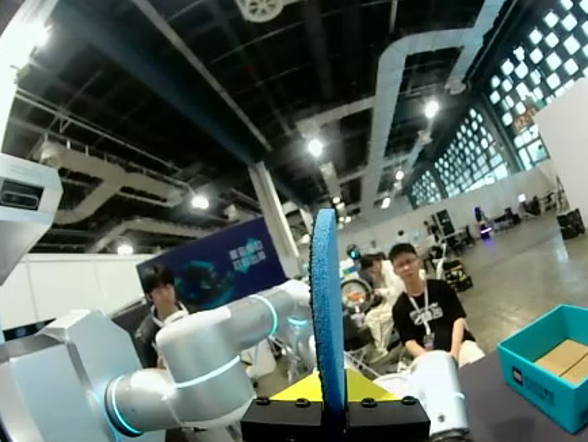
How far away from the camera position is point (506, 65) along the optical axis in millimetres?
5049

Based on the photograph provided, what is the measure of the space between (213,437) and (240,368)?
51.37 inches

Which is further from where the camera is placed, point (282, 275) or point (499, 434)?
point (282, 275)

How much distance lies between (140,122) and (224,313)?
517.4cm

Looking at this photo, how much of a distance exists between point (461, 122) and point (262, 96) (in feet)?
17.982

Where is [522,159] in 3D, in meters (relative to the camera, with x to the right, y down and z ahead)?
(5.870, -1.936, 5.676)

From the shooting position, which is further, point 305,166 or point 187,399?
point 305,166

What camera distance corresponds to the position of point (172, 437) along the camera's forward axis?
6.396 ft

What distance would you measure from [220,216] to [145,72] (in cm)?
472.0

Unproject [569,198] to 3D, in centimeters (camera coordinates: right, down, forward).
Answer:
(529.0, -73.7, 363.9)

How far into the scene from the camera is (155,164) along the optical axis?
5.577m

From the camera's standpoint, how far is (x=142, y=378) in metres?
0.399

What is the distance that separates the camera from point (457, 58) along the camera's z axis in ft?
15.607

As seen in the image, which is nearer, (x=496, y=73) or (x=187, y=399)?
(x=187, y=399)

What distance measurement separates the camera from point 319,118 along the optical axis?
6054 mm

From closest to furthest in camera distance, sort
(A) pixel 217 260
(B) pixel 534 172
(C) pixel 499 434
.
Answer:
(C) pixel 499 434 < (A) pixel 217 260 < (B) pixel 534 172

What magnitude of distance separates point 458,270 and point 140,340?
15.153ft

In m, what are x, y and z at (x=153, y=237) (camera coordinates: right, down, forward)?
(-3.750, 0.319, 6.963)

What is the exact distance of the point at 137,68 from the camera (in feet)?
10.057

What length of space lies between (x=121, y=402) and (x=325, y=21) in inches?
196.98

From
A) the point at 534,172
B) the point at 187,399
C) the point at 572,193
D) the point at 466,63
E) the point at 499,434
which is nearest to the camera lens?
the point at 187,399

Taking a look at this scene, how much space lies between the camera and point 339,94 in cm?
582.5

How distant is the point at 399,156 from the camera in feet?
23.839
